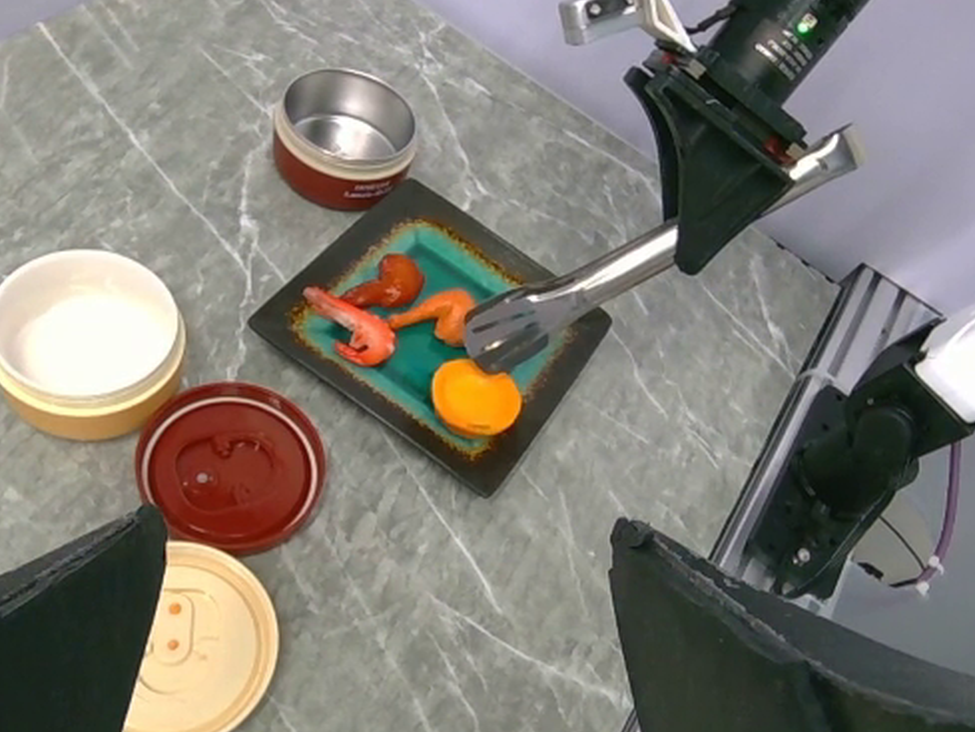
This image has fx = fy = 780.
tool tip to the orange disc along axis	11.1 inches
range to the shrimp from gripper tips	16.8 inches
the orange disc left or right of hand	right
